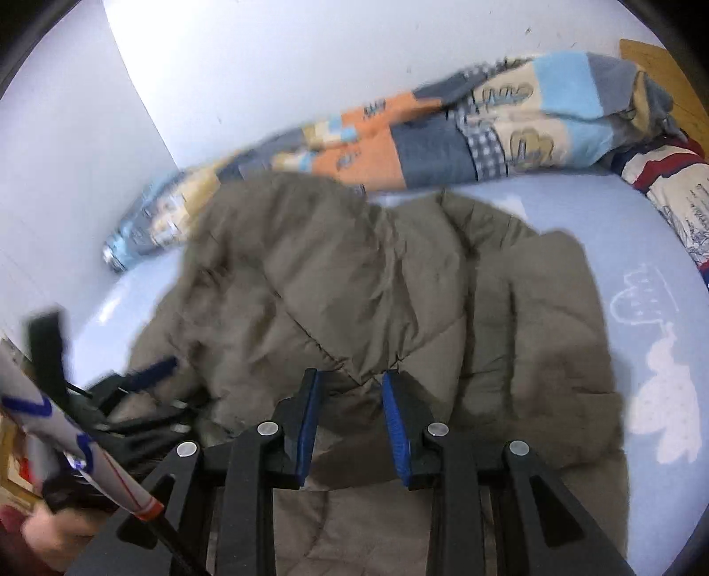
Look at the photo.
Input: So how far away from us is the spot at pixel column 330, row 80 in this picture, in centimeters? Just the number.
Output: 64.2
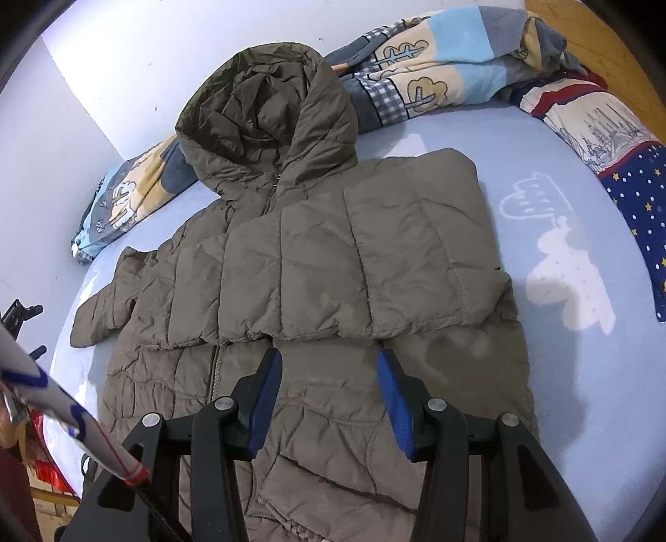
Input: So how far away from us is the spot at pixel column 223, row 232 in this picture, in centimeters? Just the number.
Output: 33.3
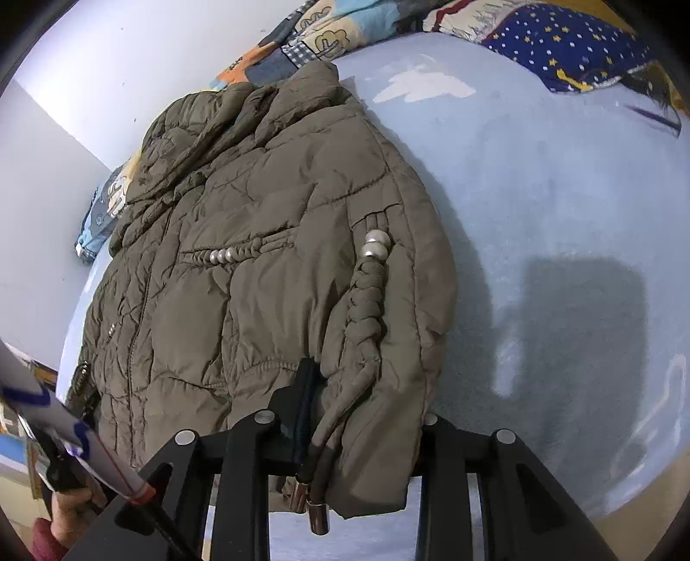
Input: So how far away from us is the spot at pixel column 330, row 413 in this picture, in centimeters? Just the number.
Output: 7.4
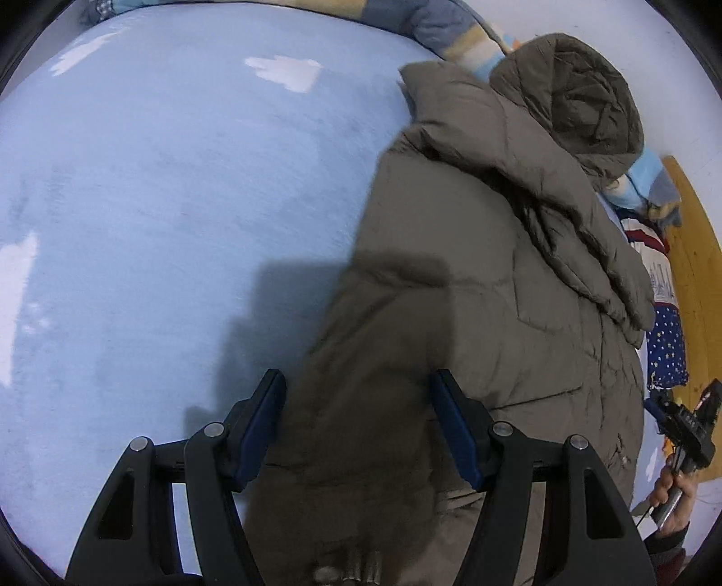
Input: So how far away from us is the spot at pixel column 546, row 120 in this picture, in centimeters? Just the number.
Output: 26.2
